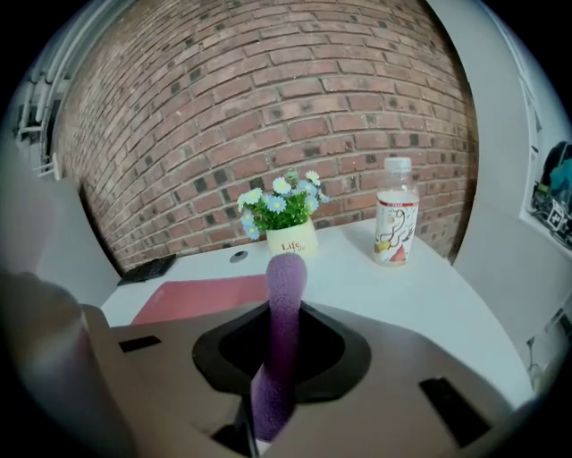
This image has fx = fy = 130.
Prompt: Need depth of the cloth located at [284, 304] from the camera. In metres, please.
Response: The depth is 0.087m.

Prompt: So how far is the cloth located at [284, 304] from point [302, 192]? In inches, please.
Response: Roughly 8.0in.

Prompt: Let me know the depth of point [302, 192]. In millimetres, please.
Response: Close to 243mm.

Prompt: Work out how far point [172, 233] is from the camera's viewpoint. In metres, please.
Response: Roughly 0.458m.

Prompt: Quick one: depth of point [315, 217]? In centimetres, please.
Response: 42.2cm, roughly.

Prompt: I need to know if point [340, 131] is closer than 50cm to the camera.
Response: yes

